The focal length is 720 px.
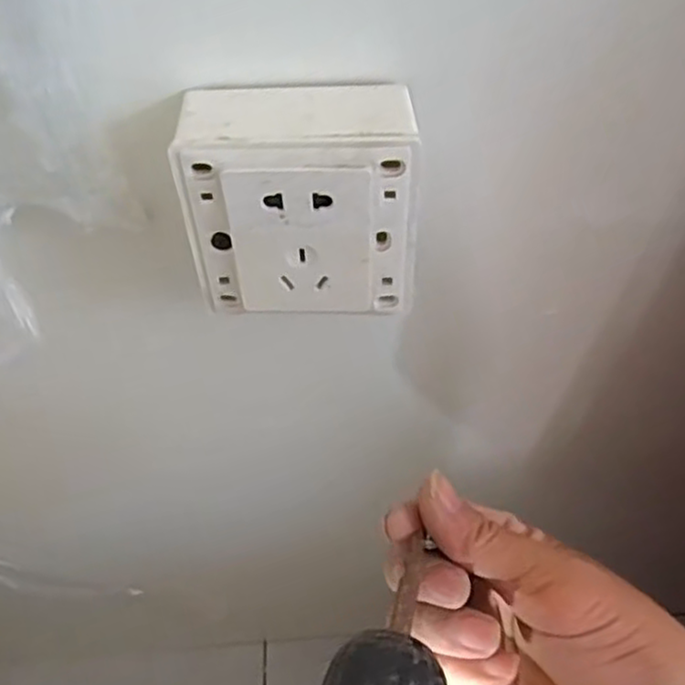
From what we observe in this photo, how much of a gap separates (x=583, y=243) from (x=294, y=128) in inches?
6.53

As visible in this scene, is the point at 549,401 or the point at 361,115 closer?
the point at 361,115

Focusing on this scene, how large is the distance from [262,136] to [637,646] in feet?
0.698

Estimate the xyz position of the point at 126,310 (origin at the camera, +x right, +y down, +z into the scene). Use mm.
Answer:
(-104, -16, 346)

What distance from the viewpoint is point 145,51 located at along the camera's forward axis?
0.255 meters

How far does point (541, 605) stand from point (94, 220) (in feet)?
0.718

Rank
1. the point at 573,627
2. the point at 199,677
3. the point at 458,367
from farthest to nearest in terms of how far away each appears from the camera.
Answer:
1. the point at 199,677
2. the point at 458,367
3. the point at 573,627

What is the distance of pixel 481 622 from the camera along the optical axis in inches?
9.61

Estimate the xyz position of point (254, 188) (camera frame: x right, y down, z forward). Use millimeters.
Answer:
(-31, -53, 249)

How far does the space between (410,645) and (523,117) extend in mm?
214

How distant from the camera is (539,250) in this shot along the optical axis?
34.6cm

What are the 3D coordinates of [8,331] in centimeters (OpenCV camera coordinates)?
(-13.0, -0.4, 27.9)

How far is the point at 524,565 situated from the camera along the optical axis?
249 mm

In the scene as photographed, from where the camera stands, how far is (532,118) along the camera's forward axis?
30.3cm

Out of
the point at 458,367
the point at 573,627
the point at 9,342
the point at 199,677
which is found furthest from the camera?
the point at 199,677

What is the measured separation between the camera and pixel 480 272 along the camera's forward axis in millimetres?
353

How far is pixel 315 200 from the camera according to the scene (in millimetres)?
254

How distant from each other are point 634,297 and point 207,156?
0.239 meters

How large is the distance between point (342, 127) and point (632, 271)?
0.186 metres

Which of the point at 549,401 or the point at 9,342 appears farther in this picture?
the point at 549,401

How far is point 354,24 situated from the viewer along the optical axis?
0.929 feet

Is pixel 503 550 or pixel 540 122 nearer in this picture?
pixel 503 550

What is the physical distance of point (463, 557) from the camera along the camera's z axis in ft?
0.817
